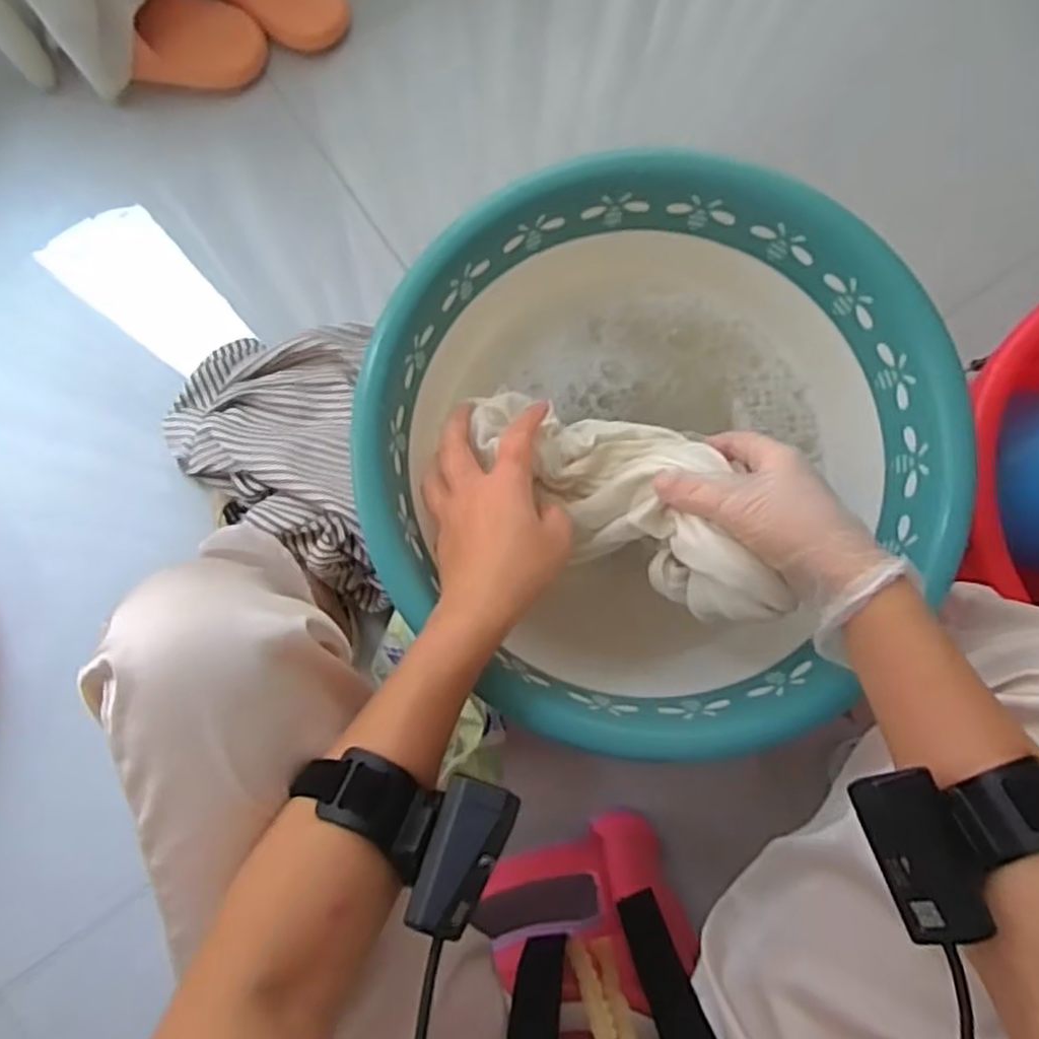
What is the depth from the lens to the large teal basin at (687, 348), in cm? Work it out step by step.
Edge pixels: (350, 455), (976, 455)
Actual span parallel to the image plane ≈ 43.0 cm
Span in the image = 976 - 350 = 626 px
Focal length ≈ 770 px
Distance = focal length · actual span / span in the image = 770 · 43.0 / 626 = 52.9 cm
